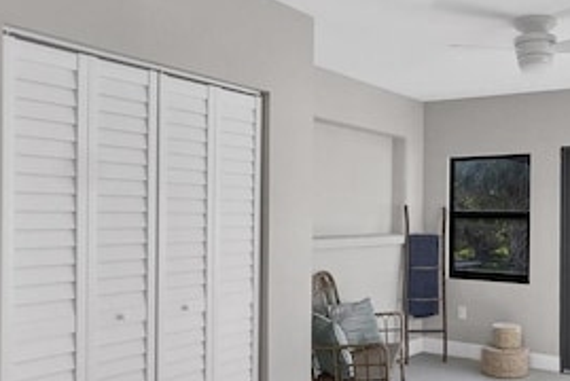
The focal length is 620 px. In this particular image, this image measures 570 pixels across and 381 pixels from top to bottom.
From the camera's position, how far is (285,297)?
353cm

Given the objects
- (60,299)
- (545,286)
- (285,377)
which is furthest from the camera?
(545,286)

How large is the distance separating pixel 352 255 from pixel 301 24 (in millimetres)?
2253

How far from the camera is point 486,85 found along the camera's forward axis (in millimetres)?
5111

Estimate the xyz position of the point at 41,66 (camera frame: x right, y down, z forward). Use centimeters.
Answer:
(-89, -47, 267)

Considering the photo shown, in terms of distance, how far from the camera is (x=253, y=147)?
3.44 m

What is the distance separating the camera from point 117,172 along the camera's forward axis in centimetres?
287

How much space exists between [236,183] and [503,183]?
10.5ft

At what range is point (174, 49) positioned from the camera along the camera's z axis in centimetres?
304

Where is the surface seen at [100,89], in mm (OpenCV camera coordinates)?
(-720, -411, 2824)

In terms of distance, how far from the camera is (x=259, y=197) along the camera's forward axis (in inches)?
137

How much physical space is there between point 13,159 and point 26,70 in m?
0.34

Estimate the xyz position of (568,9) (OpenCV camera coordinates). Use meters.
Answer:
(1.54, -0.99, 3.15)

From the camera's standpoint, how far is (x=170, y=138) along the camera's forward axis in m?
3.06

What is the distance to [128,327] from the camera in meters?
2.90

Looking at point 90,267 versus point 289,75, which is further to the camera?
point 289,75

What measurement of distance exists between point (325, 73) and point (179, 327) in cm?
257

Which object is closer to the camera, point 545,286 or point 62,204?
point 62,204

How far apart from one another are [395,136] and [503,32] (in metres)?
2.21

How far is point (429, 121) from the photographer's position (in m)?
6.02

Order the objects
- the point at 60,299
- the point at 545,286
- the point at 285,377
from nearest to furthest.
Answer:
the point at 60,299
the point at 285,377
the point at 545,286

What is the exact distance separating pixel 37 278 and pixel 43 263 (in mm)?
59
